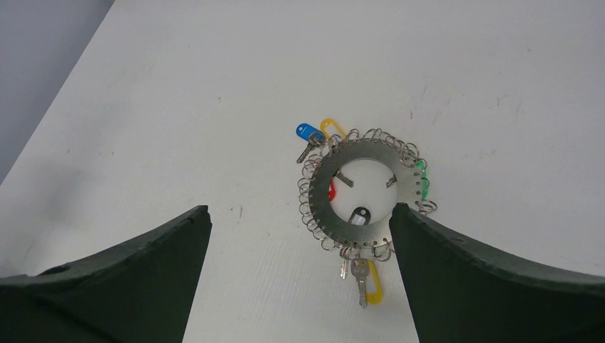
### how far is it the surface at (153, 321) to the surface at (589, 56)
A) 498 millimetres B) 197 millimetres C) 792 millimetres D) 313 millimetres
A

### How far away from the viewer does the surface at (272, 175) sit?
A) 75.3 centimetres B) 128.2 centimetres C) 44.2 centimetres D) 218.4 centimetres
C

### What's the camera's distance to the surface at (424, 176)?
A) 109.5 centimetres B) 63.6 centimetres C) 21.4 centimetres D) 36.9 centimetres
D

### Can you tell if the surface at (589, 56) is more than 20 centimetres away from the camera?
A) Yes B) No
A

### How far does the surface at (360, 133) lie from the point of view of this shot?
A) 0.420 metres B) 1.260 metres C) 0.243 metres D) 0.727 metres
A

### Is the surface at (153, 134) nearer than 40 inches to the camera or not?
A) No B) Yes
B

